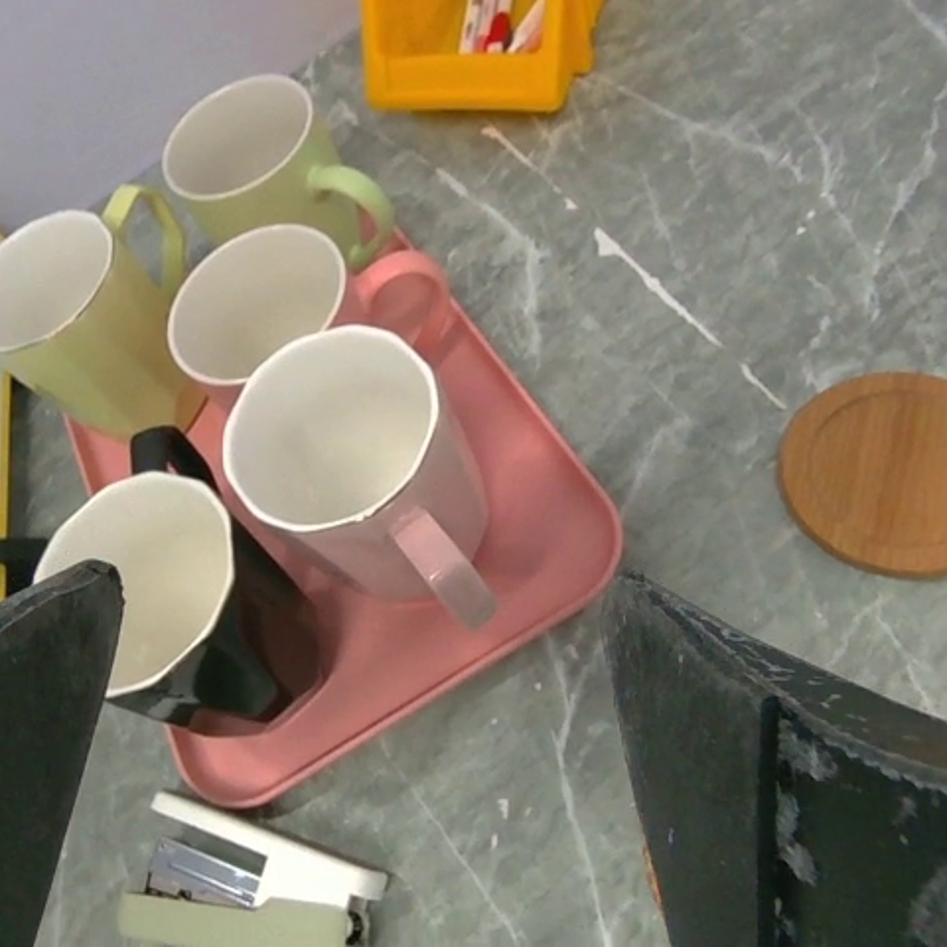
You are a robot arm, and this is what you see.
[INFO] the pink tray located at 401,652 lateral offset from jaws: 1.0 centimetres to the right
[INFO] the black cup located at 243,671 lateral offset from jaws: 4.7 centimetres to the left
[INFO] the pale green cup located at 267,178/the white stapler located at 216,902 closer to jaws: The white stapler
[INFO] distance, fingertips to the pink cup located at 273,287: 26.0 centimetres
